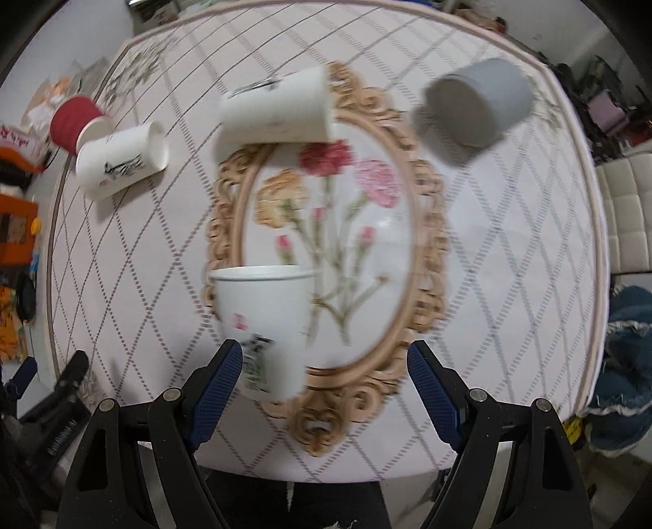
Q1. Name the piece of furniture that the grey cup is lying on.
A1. a round table

Q2. What's the depth to the grey cup @ column 479, row 108 (mm)? Don't use digits.
A2. One hundred forty-eight millimetres.

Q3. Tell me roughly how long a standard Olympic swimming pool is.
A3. 50 metres

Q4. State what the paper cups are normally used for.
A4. holding drinks

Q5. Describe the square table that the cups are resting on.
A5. The table is round, not square, and has a pale cover with a criss-cross pattern and a floral centre.

